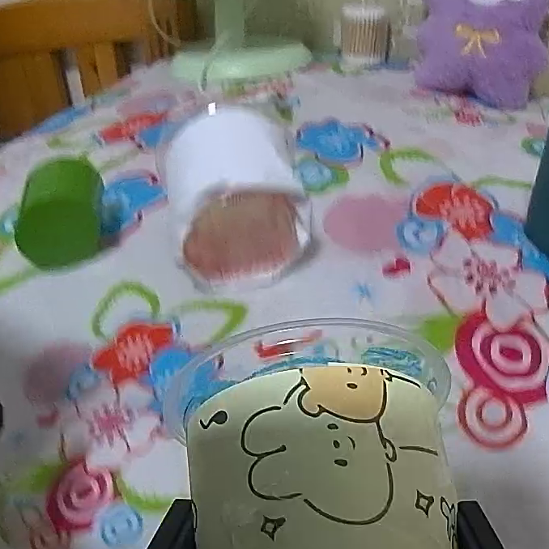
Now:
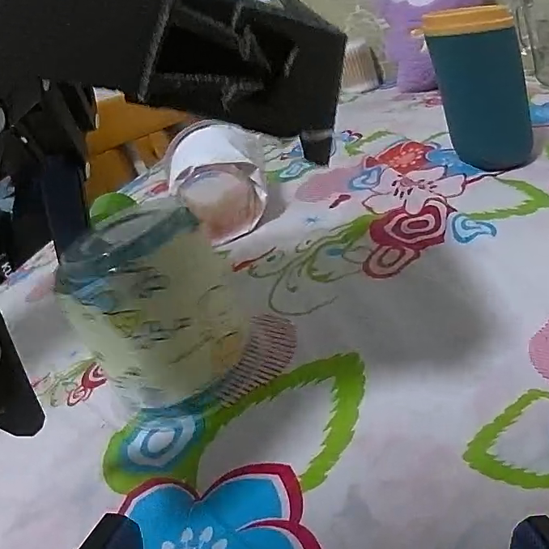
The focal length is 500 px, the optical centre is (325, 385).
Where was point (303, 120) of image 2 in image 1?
moved
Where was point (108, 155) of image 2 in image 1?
[42, 60]
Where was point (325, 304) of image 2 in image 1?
hidden
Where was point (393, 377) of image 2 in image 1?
out of view
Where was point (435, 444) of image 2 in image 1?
out of view
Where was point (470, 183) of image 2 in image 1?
out of view
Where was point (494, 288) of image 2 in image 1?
out of view
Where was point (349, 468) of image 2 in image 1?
out of view
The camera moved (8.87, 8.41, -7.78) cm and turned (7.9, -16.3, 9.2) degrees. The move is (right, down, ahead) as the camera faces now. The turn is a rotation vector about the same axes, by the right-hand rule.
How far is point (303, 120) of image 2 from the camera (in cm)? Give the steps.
Match in image 1: it moved, so can't triangulate
Depth by eye ≈ 8.6 cm
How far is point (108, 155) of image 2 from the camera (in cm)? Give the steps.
Match in image 1: (42, 60)
Lens distortion: too large to triangulate
Depth by eye ≈ 91.5 cm
